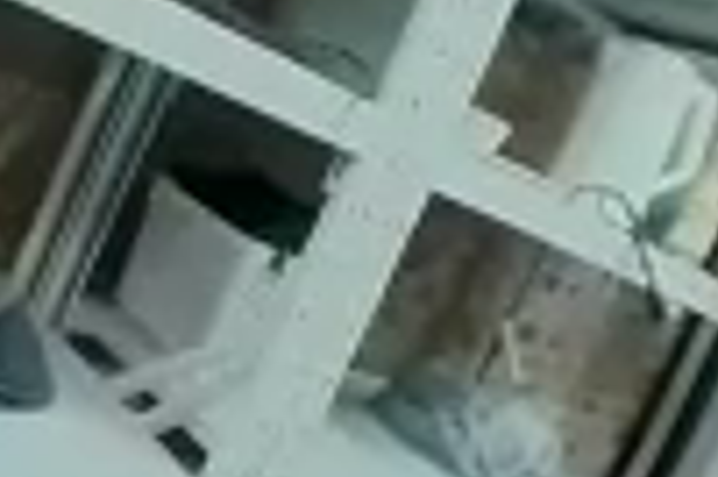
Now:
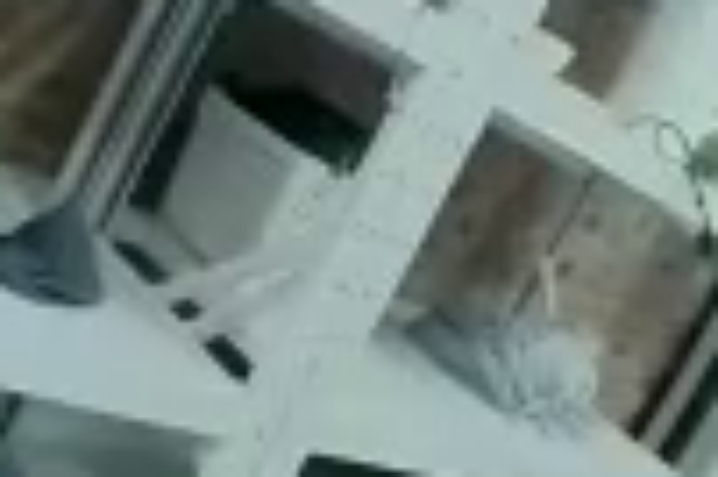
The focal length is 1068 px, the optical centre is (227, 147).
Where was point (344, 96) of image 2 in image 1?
[290, 177]
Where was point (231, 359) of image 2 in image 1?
[186, 451]
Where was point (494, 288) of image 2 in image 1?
[455, 355]
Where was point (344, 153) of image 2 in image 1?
[290, 237]
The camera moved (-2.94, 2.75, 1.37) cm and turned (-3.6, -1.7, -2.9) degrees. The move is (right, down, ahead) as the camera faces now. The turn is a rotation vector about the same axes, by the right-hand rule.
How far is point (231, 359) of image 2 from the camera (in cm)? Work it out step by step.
In image 1: (186, 451)
Lens distortion: small
Without the rotation = (186, 451) rotated by (3.6, 1.7, 2.9) degrees = (205, 378)
Parallax in x = 205 - 231 = -26 px
Pixels from centre = 205 - 227 = -22 px
Depth = (focal length × move right - pixels from centre × move ahead) / parallax = (1068 × (-2.94) - (-22) × 1.37) / (-26) = (-3139.92 - (-30.14)) / (-26) = -3109.78 / (-26) = 119.6 cm
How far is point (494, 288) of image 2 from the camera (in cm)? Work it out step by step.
In image 1: (455, 355)
Lens distortion: small
Without the rotation = (455, 355) rotated by (3.6, 1.7, 2.9) degrees = (477, 299)
Parallax in x = 477 - 494 = -17 px
Pixels from centre = 477 - 227 = 250 px
Depth = (focal length × move right - pixels from centre × move ahead) / parallax = (1068 × (-2.94) - 250 × 1.37) / (-17) = (-3139.92 - 342.5) / (-17) = -3482.42 / (-17) = 204.8 cm
